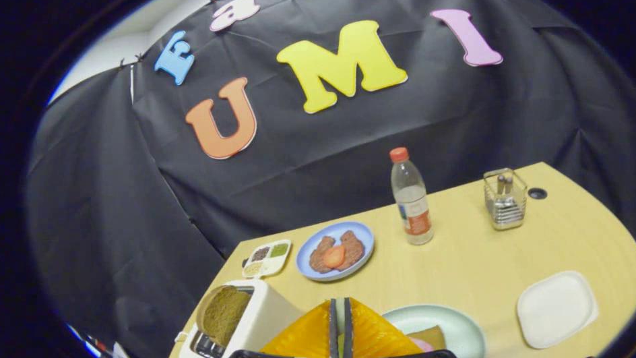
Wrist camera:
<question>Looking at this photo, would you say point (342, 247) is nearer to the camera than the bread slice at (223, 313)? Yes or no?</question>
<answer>No</answer>
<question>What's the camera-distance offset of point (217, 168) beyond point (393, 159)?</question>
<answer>458 millimeters</answer>
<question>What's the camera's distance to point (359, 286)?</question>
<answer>374 millimeters</answer>
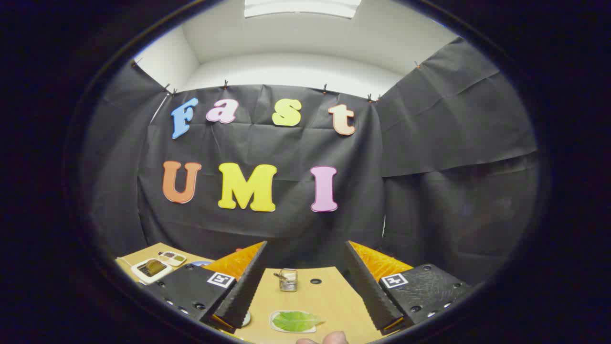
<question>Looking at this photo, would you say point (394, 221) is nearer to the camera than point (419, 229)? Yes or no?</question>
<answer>No</answer>
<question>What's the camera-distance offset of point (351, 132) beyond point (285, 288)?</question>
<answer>562 millimeters</answer>
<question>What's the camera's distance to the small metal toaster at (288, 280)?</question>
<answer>485 millimeters</answer>
